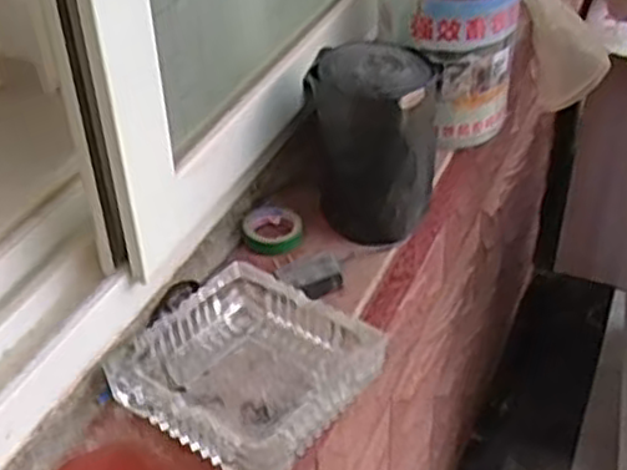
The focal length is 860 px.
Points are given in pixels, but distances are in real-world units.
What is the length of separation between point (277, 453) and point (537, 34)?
0.86 m

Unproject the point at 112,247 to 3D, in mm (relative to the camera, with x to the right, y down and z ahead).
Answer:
(-141, 9, 610)

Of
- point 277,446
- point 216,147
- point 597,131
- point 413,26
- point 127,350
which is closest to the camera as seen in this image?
point 277,446

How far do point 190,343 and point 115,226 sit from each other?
0.11 metres

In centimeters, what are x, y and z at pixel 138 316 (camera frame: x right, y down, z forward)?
(-13.2, 6.1, 65.3)

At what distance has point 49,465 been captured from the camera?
58.1cm

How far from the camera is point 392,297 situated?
2.642 feet

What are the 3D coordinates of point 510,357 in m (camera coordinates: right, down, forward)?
(0.457, 0.283, 1.982)

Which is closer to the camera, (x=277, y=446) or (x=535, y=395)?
(x=277, y=446)

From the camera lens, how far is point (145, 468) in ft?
1.90

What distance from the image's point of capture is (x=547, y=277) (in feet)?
7.34

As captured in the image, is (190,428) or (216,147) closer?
(190,428)

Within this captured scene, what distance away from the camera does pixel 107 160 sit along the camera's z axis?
1.851 ft

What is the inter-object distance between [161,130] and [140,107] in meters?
0.04

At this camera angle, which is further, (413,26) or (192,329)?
(413,26)

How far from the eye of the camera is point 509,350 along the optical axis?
6.595 ft

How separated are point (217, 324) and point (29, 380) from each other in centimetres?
15.7

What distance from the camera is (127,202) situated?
1.905 feet

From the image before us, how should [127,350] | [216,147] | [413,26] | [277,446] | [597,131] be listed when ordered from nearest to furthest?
[277,446], [127,350], [216,147], [413,26], [597,131]

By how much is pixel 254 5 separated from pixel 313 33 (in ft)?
0.37

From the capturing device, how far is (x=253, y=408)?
23.82 inches

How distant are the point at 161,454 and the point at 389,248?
0.913 ft

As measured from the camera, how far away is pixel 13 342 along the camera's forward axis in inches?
23.34
